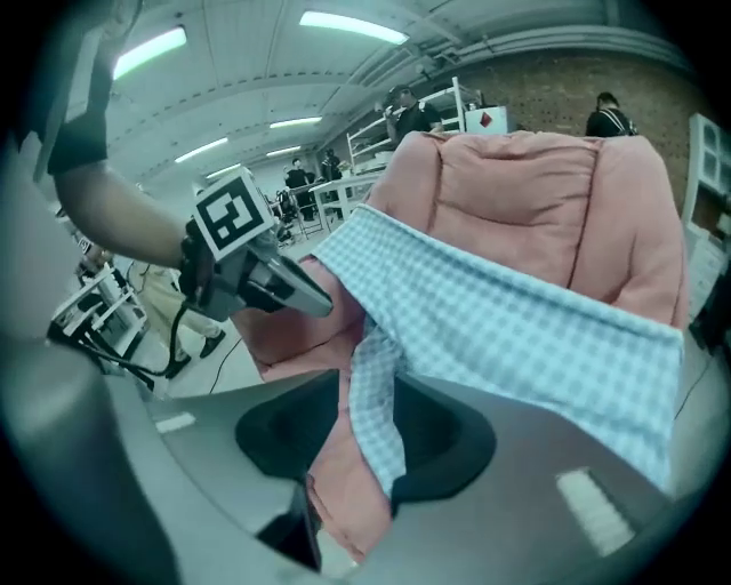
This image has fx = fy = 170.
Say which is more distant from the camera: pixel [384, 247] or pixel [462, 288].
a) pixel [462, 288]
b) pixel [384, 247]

b) pixel [384, 247]

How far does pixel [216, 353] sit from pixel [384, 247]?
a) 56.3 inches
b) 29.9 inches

a) 56.3 inches

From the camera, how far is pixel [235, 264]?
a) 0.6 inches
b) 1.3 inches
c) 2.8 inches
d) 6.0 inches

d) 6.0 inches

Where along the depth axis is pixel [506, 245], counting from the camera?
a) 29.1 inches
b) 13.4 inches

b) 13.4 inches

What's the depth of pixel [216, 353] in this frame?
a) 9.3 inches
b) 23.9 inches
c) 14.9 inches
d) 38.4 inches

d) 38.4 inches

